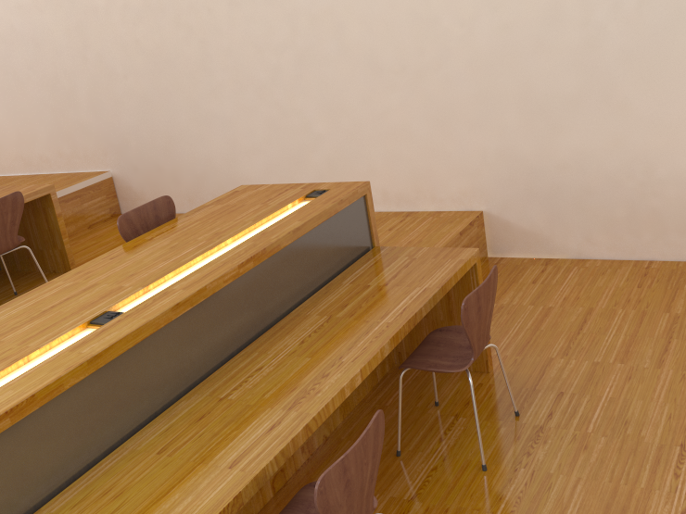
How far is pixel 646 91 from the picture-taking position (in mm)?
4536

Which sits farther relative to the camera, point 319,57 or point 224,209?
point 319,57

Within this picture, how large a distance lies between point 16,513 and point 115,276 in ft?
3.64

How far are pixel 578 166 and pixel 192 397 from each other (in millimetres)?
2998

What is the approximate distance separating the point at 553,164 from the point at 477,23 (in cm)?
94

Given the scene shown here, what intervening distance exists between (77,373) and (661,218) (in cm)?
355

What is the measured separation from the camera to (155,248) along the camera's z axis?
3.40 meters

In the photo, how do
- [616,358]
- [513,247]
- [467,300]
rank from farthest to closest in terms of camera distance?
1. [513,247]
2. [616,358]
3. [467,300]

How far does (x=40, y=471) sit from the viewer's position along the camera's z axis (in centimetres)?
227

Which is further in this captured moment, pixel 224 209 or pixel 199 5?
pixel 199 5

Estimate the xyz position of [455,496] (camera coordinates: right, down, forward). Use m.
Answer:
(0.41, 0.87, 3.02)

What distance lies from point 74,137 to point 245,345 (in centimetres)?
432

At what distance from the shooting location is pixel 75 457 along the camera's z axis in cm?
238

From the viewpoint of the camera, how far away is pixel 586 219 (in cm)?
495

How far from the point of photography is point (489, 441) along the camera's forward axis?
333 centimetres

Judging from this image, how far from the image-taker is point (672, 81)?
446 cm

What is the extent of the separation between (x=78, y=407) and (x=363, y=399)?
1.68 metres

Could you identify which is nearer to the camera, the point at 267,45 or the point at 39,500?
the point at 39,500

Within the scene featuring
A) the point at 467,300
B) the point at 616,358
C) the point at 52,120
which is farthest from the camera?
the point at 52,120

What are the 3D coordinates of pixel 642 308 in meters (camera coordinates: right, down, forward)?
(1.52, 0.26, 4.26)

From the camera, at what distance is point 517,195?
5.10 meters

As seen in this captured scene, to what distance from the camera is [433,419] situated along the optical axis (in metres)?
3.55

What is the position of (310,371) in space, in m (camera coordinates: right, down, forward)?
(-0.11, 0.39, 2.80)
